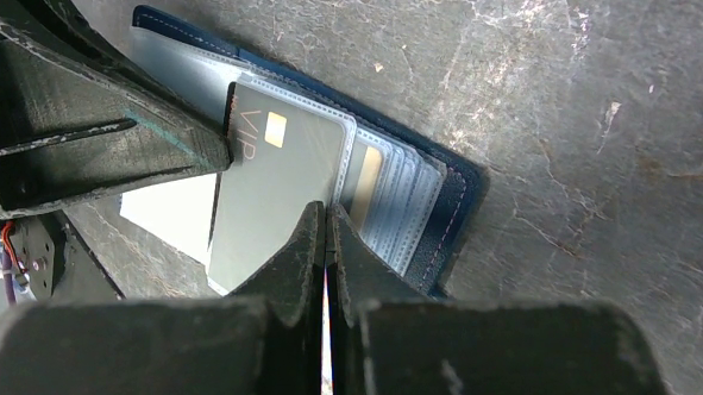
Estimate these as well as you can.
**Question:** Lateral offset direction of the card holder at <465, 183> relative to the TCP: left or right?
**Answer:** Right

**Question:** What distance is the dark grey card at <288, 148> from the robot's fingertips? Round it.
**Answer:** About 1 in

